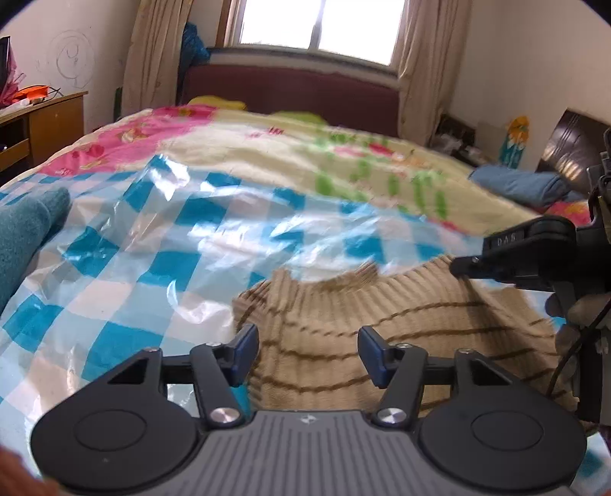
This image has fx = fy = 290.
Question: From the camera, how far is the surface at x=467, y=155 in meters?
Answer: 1.49 m

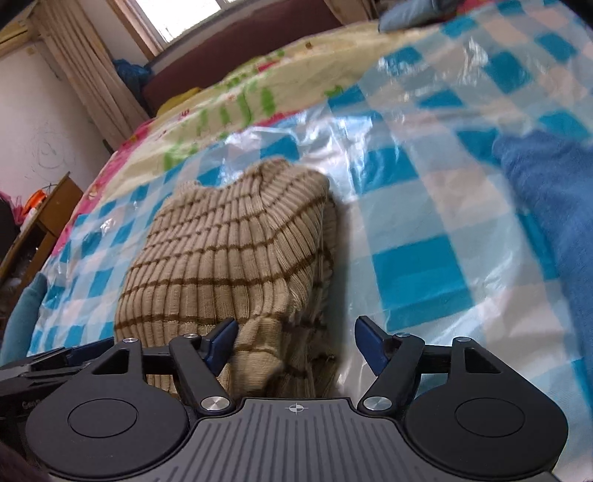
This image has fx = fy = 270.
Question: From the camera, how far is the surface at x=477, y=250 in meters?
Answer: 0.15 m

